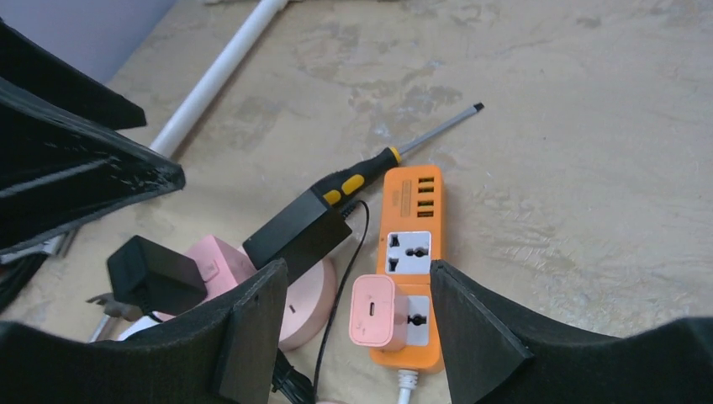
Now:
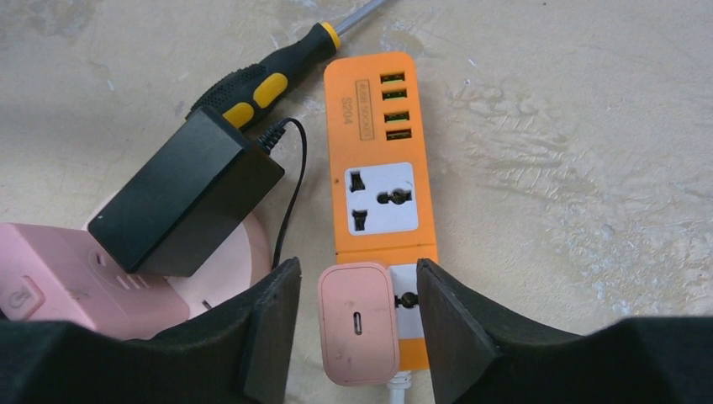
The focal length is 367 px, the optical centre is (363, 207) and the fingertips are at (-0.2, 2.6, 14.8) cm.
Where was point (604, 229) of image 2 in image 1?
[581, 296]
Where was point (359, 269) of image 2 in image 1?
[378, 278]
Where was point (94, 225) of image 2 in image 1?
[246, 243]
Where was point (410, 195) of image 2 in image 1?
[427, 252]
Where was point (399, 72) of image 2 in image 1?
[431, 177]
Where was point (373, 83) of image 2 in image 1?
[413, 183]
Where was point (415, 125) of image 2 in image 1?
[436, 209]
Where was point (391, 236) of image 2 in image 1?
[411, 277]
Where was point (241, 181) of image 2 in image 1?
[324, 230]
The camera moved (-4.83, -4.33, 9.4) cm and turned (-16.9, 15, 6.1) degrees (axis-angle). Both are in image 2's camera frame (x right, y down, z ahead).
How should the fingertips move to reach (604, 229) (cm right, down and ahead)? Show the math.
In image 1: (581, 296)
Lens distortion: small
Without the rotation = (581, 296) rotated by (16.9, -15, -6.1) degrees = (465, 166)
Parallax in x = 465 - 604 = -139 px
Pixels from centre = 465 - 363 = 102 px
Depth = (focal length * move right - pixels from centre * move ahead) / parallax = (367 * (-4.83) - 102 * 9.4) / (-139) = (-1772.61 - 958.8) / (-139) = -2731.41 / (-139) = 19.7 cm
Right of the camera: about 13.2 cm
Down from the camera: about 1.2 cm
From the fingertips = (right, down, depth) - fingertips = (13.2, 1.2, 19.7) - (-0.2, 2.6, 14.8) = (13.4, -1.4, 4.9) cm
Would the fingertips close on that exact spot? no
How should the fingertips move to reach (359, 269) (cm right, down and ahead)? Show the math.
In image 1: (378, 278)
Lens distortion: small
Without the rotation = (378, 278) rotated by (16.9, -15, -6.1) degrees = (282, 172)
Parallax in y = 172 - 269 = -97 px
Pixels from centre = 172 - 207 = -35 px
Depth = (focal length * move down - pixels from centre * move ahead) / parallax = (367 * (-4.33) - (-35) * 9.4) / (-97) = (-1589.11 - (-329)) / (-97) = -1260.11 / (-97) = 13.0 cm
Right of the camera = (x - centre x) * depth / focal length = (359 - 363) * 13.0 / 367 = -0.1 cm
Down from the camera = (y - centre y) * depth / focal length = (269 - 207) * 13.0 / 367 = 2.2 cm
From the fingertips = (right, down, depth) - fingertips = (-0.1, 2.2, 13.0) - (-0.2, 2.6, 14.8) = (0.1, -0.4, -1.8) cm
Would the fingertips close on that exact spot? maybe
